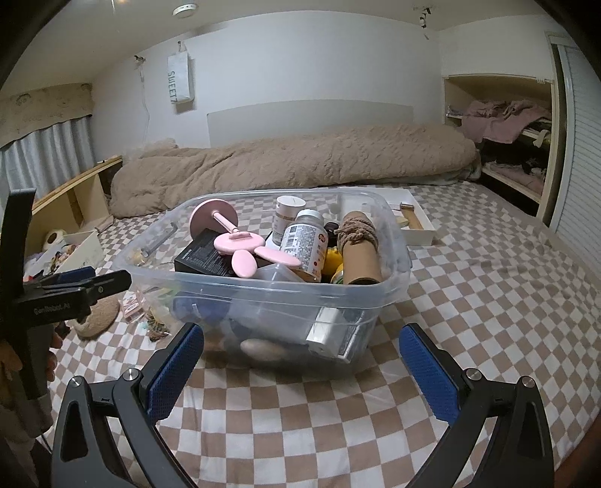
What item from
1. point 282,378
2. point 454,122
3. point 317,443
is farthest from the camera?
point 454,122

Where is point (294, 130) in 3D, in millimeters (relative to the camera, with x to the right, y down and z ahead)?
(-46, -623, 1020)

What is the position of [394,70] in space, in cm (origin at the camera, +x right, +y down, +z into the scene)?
(48.2, -99.2, 86.5)

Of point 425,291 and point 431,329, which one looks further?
point 425,291

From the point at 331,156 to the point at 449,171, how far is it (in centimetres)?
54.5

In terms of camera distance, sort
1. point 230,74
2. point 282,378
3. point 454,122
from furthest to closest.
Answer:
point 454,122 → point 230,74 → point 282,378

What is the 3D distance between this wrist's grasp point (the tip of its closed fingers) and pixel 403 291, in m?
0.09

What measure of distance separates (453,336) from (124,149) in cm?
158.7

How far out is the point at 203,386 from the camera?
0.939ft

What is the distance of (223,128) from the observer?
3.209 feet

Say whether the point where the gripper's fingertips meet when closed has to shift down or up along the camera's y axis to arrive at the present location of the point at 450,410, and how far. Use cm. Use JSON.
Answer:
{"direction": "down", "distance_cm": 1.9}

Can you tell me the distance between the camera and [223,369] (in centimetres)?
31.4

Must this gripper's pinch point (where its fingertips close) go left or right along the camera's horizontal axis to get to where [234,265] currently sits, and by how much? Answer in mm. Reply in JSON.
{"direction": "left", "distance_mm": 76}

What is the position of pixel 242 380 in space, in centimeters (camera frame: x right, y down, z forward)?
(-9.1, 18.2, 29.8)

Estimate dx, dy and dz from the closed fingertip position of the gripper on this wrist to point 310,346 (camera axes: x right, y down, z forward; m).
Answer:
(0.006, 0.067, 0.125)

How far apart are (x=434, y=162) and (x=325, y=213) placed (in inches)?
29.30

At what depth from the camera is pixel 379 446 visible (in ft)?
0.66

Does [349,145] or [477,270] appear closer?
[477,270]

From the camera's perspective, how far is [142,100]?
0.80 metres

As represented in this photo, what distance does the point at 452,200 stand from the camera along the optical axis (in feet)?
2.42

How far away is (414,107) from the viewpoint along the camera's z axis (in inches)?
38.67

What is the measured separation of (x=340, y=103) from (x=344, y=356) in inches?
44.83

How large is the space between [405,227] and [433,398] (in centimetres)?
60.4

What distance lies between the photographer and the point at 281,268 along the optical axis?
0.25 metres

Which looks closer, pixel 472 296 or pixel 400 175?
pixel 472 296

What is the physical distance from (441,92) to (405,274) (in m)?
1.42

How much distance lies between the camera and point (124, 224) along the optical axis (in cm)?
79.6
